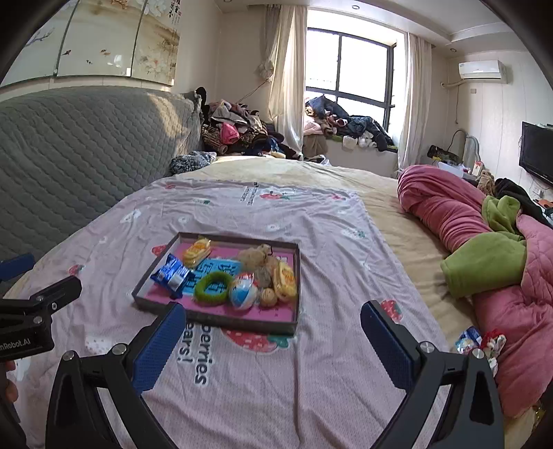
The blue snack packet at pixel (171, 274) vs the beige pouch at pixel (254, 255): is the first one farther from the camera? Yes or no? No.
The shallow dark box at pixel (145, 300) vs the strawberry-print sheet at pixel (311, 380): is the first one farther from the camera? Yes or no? Yes.
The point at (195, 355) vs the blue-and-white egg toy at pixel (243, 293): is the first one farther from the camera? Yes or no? No.
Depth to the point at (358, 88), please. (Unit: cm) Approximately 254.1 cm.
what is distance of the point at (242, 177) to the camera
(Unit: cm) Approximately 106.5 cm.
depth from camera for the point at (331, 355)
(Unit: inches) Approximately 11.0 in.
